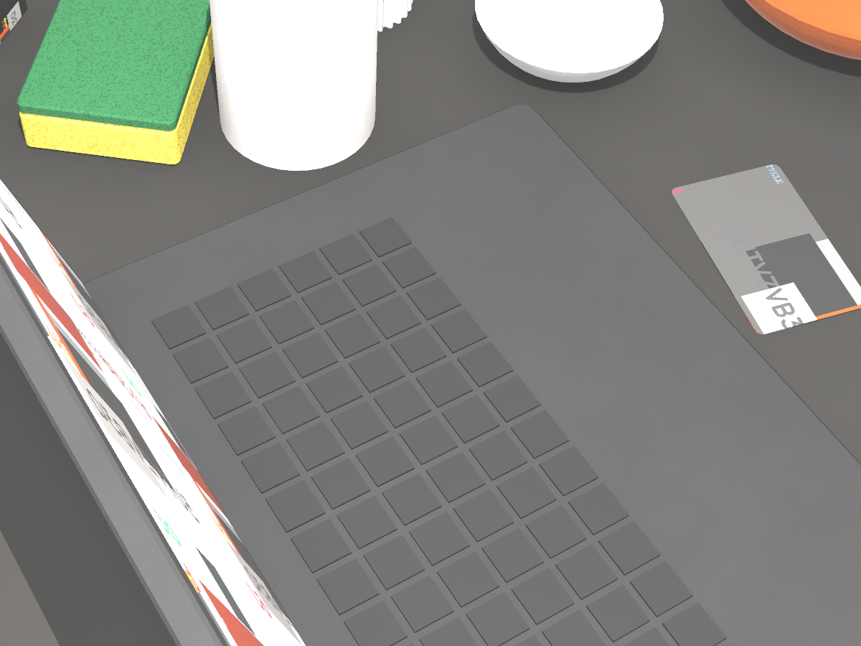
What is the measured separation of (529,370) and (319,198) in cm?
12.3

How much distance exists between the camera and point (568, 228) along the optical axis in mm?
644

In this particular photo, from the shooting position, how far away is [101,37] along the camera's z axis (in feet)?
2.233

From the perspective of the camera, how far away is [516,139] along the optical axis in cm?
67.5

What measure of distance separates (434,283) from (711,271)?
0.121 metres

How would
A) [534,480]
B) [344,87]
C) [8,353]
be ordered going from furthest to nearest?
[344,87]
[8,353]
[534,480]

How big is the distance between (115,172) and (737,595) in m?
0.322

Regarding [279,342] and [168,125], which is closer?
[279,342]

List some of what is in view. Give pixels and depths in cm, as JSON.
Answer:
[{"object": "bowl", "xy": [571, 34], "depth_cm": 73.1}]

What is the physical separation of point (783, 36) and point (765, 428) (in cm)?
24.4

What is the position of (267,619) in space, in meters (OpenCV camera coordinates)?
(-0.047, 0.085, 0.440)

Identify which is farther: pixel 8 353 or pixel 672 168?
pixel 672 168

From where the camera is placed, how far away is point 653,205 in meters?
0.671

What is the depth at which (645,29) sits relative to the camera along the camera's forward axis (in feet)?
2.353

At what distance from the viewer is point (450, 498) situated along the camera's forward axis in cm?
55.8

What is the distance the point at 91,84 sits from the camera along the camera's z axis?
0.662m

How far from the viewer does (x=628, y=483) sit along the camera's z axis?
0.567 metres

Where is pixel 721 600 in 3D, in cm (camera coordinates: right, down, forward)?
(10.3, 9.8, 53.9)
